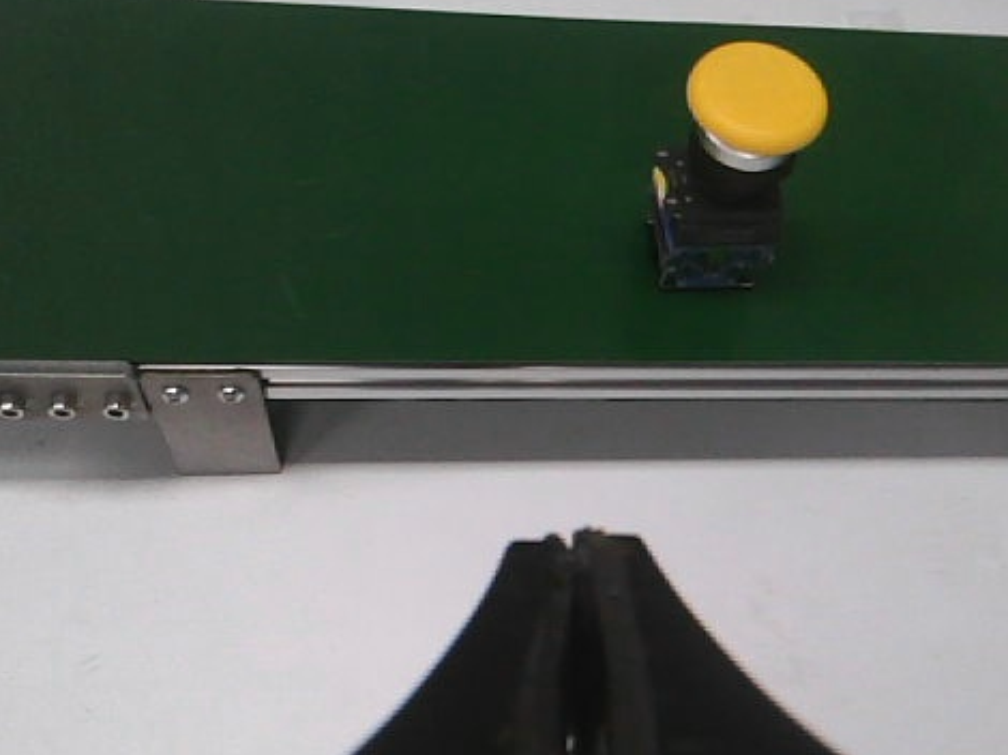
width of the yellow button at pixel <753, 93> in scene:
39 millimetres.
